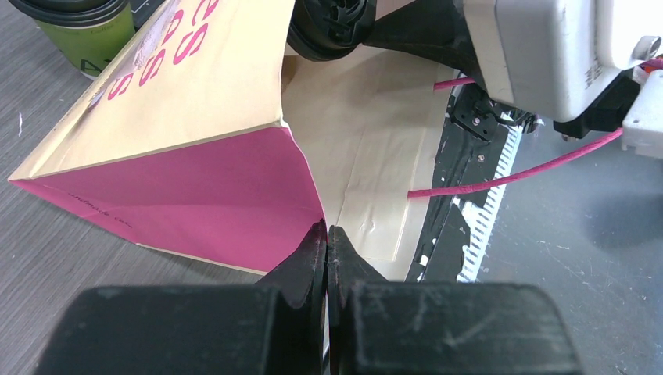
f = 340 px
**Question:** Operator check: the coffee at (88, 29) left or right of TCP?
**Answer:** Left.

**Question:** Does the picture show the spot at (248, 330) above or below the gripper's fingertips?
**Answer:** Below.

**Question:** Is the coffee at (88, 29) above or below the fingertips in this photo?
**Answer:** Above.

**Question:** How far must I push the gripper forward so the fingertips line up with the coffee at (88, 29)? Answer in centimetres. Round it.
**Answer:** Around 20 centimetres.

